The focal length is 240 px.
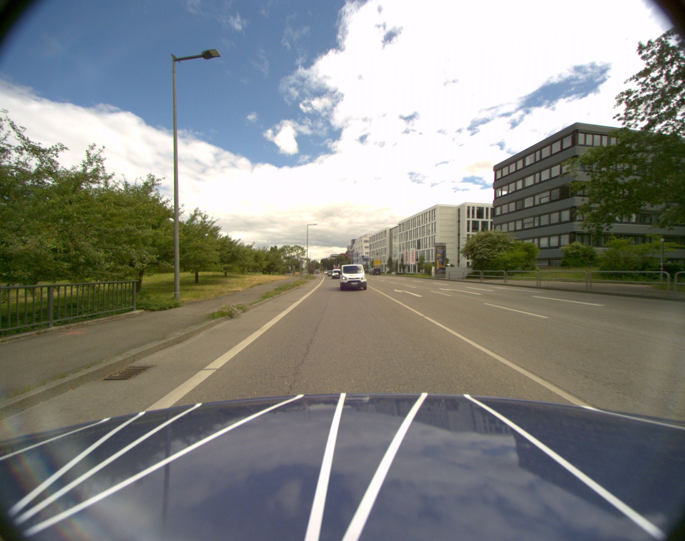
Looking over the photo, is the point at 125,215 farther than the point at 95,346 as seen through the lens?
Yes

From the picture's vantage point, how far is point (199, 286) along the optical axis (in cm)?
2104

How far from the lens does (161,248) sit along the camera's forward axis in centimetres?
1431

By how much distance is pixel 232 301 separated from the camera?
41.1ft

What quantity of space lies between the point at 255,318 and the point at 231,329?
1531 millimetres

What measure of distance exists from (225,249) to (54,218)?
1508cm

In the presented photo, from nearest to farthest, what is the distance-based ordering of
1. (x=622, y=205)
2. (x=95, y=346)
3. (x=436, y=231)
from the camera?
(x=95, y=346)
(x=622, y=205)
(x=436, y=231)

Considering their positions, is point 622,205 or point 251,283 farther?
point 251,283

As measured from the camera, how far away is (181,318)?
807 cm

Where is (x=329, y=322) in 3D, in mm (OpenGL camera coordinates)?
(-468, -1597, -7813)

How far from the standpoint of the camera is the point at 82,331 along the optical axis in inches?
239

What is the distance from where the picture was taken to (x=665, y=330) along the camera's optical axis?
5.83 metres

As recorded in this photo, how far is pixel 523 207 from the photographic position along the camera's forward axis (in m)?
39.1

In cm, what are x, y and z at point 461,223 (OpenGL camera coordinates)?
(3052, 1298, -6245)

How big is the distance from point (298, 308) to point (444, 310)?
19.9ft

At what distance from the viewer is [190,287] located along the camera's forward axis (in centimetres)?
1964

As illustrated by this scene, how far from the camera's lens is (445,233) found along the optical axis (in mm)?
62811

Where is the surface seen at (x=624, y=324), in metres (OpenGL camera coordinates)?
(7.52, -1.37, -6.44)

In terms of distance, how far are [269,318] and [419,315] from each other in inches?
212

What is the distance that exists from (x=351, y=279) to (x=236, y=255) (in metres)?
11.8

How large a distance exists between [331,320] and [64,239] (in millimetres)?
8403

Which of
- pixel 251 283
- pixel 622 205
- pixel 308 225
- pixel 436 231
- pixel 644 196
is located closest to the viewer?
pixel 644 196

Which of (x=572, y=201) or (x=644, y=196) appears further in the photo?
(x=572, y=201)
